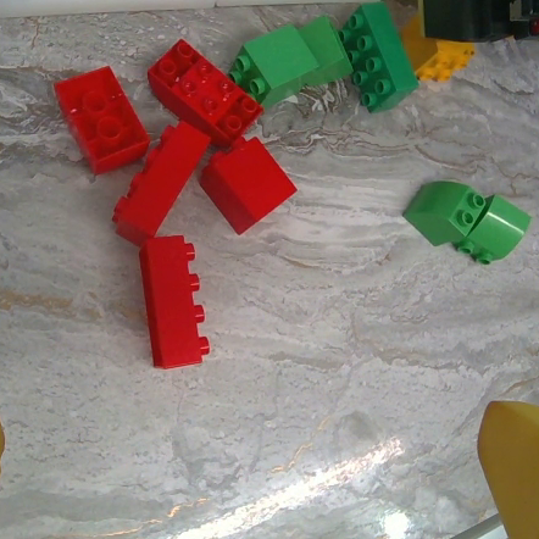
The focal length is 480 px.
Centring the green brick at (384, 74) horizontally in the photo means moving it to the left.
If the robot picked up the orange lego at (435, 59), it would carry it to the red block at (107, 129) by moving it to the left in the frame.
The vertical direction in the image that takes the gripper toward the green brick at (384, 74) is up.
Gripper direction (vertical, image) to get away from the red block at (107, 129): down.
